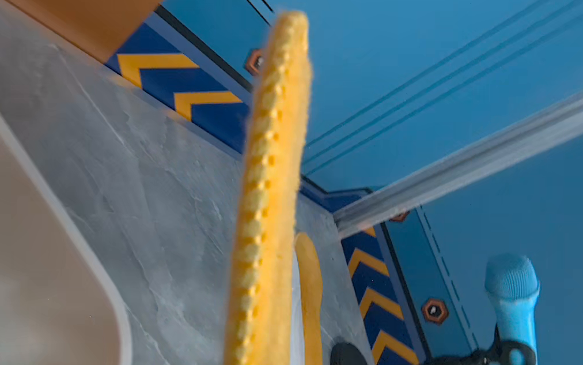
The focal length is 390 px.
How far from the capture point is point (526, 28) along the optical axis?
21.72 inches

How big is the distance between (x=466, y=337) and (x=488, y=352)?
0.763 feet

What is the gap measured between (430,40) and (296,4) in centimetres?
19.1

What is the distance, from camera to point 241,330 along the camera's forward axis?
0.227 feet

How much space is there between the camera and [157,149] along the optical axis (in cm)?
40.8

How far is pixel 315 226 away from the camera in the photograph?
27.51 inches

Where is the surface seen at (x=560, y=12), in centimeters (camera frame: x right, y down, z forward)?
(32.3, -19.0, 54.6)

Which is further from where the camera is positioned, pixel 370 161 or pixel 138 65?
pixel 370 161

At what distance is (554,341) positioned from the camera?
0.634 meters

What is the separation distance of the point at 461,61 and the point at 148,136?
1.390 feet

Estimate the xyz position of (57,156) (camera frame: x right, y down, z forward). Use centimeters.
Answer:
(-18.9, -2.0, 29.3)

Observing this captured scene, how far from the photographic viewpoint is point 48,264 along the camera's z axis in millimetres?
199

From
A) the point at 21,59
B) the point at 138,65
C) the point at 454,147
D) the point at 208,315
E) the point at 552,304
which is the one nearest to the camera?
the point at 21,59

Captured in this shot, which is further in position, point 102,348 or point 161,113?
point 161,113

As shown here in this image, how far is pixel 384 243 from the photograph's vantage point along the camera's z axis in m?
0.823

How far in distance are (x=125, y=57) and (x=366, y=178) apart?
494 mm

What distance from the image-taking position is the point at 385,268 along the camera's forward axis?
80.4 cm

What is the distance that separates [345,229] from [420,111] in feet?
0.985

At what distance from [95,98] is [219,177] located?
0.177 m

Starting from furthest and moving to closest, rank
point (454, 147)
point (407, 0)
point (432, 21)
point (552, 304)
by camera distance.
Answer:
point (454, 147) > point (552, 304) > point (432, 21) > point (407, 0)

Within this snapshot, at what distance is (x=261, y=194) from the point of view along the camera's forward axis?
73mm

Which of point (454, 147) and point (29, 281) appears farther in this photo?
point (454, 147)

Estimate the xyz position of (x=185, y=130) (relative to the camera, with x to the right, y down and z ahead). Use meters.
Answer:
(-0.134, -0.059, 0.473)
